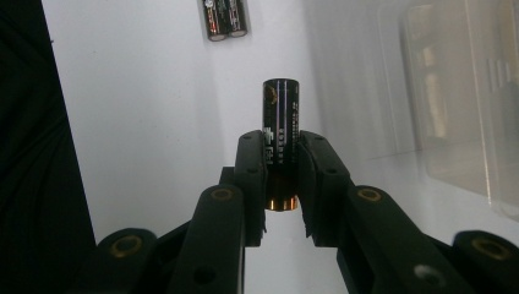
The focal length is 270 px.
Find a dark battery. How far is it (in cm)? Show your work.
Position in the image: (213, 22)
Opposite edges: (206, 21), (228, 19)
Size in pixels = sqrt((228 - 206)**2 + (21 - 19)**2) = 22 px
Actual size ~ 1.5 cm
Distance = focal length * actual size / size in pixels = 270 * 1.5 / 22 = 18.4 cm
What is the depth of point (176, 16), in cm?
18.8
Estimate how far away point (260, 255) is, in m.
0.202
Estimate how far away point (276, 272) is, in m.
0.203
